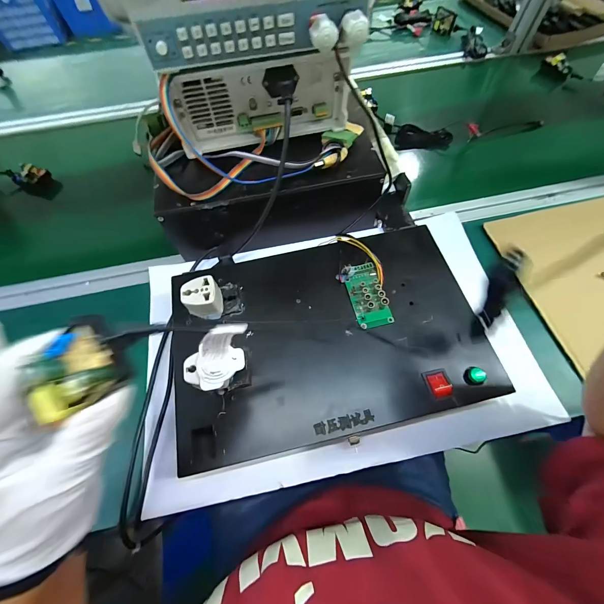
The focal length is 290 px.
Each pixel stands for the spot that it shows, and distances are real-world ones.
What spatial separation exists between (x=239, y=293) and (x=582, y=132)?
76.6 centimetres

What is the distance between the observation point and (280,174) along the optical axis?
344 mm

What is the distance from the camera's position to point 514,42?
2.179 feet

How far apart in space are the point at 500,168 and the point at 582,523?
84.0 centimetres

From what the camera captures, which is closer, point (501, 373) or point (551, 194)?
point (501, 373)

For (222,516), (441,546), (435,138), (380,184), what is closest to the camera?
(441,546)

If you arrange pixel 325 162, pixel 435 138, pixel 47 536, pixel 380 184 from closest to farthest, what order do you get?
pixel 47 536 → pixel 325 162 → pixel 380 184 → pixel 435 138

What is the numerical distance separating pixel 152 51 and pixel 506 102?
2.926 ft

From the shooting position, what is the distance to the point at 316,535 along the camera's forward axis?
0.273 m

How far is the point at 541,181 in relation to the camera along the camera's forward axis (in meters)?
0.681

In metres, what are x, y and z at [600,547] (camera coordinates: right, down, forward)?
(0.195, 0.161, 0.188)

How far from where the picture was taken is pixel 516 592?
182mm

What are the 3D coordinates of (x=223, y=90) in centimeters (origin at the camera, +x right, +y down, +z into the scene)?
(-9.1, -24.4, 33.2)

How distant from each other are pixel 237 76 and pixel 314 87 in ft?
0.314

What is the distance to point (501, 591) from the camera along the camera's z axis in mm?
185

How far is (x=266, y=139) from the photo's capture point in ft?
1.202

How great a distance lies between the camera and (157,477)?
318 millimetres

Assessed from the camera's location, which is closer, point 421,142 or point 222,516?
point 222,516

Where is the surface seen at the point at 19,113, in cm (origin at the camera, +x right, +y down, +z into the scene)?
(-72.6, -48.5, 73.8)

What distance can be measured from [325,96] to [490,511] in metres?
0.728

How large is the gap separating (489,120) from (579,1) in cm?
34.0

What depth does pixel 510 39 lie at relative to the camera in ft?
2.181

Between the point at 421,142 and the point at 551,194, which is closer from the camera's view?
the point at 551,194
